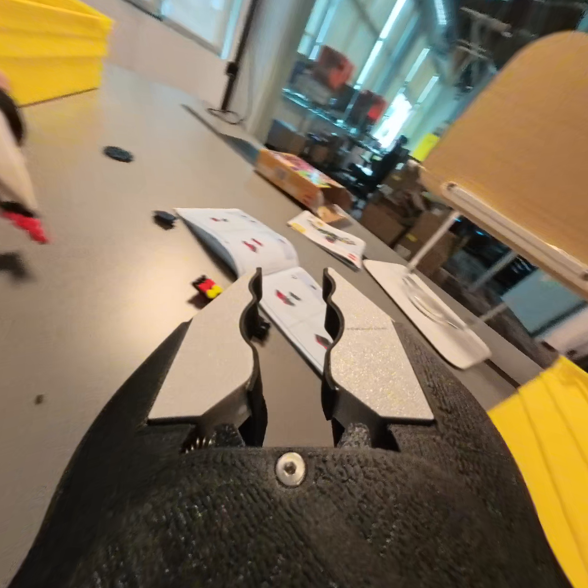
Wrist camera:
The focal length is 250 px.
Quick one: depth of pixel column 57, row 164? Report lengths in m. 0.26 meters
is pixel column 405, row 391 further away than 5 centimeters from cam yes
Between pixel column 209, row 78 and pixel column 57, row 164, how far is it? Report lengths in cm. 350 centimeters
